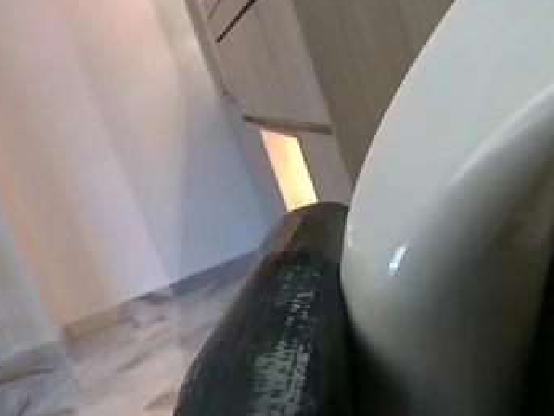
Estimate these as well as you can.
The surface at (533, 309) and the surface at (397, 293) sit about 0.014 metres from each other.
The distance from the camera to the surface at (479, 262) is 0.057 metres.
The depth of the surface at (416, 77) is 0.063 metres.
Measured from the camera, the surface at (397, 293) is 0.061 metres away.
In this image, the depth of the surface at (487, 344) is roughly 0.062 metres.
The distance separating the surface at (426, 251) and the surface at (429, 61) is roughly 0.019 metres.
